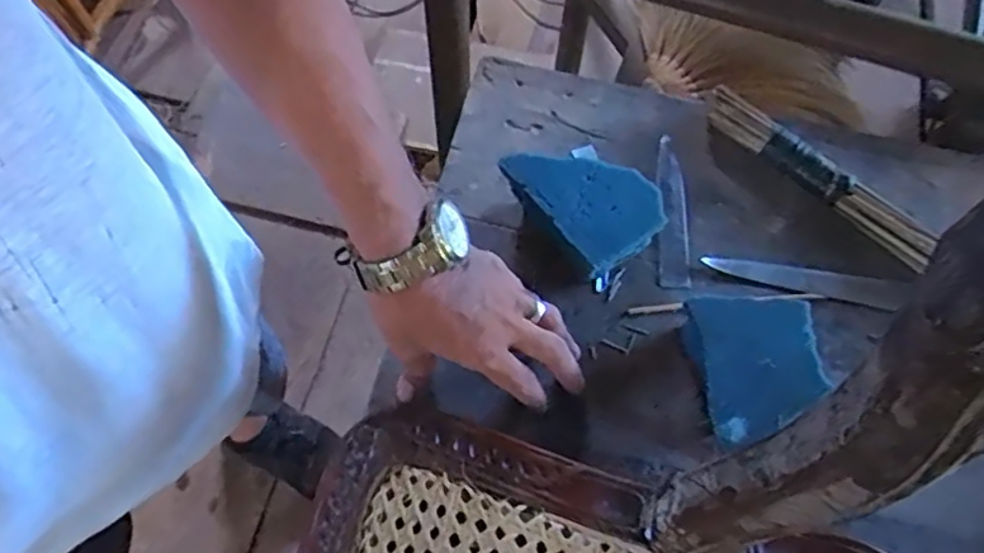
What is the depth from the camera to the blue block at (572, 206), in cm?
56.9
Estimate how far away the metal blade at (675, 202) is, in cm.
60.1
